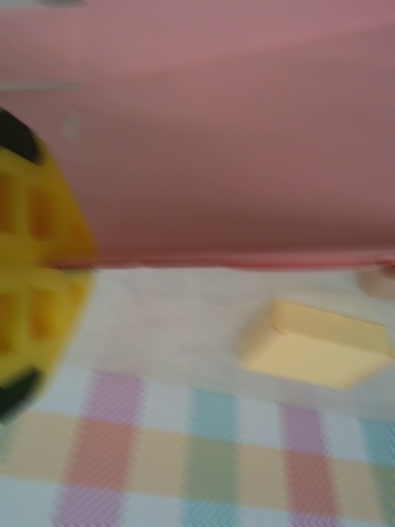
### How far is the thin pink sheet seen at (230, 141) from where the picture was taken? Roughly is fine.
111 millimeters

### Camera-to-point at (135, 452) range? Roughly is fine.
497 millimeters

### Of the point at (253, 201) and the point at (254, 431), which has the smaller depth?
The point at (253, 201)

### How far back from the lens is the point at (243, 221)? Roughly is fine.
94 millimeters

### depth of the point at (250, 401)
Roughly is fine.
602 millimeters

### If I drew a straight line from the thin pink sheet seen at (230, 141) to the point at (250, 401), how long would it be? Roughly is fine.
585 millimeters

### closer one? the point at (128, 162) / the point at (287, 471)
The point at (128, 162)

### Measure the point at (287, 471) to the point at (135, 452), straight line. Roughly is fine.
259 millimeters

